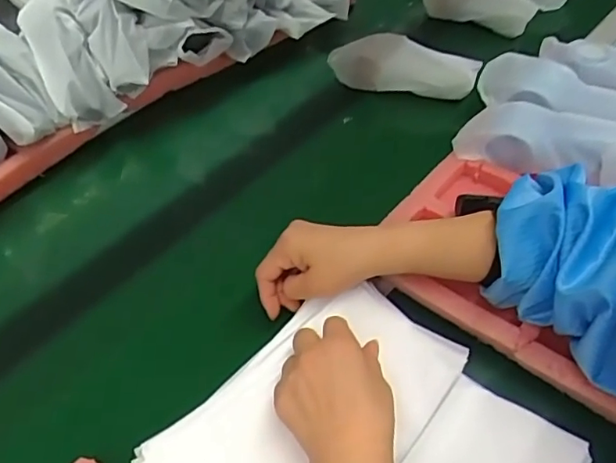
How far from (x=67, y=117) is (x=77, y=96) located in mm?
28

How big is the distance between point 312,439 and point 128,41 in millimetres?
542

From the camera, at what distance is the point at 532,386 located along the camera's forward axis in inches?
18.10

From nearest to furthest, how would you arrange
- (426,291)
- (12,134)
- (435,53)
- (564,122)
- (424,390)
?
1. (424,390)
2. (426,291)
3. (564,122)
4. (12,134)
5. (435,53)

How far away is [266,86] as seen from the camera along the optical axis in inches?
32.01

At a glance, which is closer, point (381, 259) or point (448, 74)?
point (381, 259)

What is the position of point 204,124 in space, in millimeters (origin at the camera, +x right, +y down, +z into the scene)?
(-150, -154, 799)

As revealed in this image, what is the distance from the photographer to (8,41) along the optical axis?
681mm

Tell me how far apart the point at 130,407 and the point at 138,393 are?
0.043 feet

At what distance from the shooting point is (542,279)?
43.3cm

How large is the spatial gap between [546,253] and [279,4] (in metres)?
0.560

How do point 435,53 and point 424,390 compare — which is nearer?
point 424,390

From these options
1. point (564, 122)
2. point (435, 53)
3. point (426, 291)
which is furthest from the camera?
point (435, 53)

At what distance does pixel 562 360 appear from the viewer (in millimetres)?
440

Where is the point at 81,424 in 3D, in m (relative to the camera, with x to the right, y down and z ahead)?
(-0.192, 0.163, 0.469)

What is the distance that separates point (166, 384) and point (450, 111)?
0.508 meters

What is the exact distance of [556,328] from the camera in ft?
1.436

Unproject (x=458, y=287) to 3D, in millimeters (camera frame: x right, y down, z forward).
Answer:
(137, 51, 502)

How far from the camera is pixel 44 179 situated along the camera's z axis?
0.686 m

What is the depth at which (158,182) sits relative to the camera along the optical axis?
0.811 metres

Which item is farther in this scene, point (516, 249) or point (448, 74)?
point (448, 74)

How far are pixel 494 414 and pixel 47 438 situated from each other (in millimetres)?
367

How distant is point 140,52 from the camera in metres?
0.691
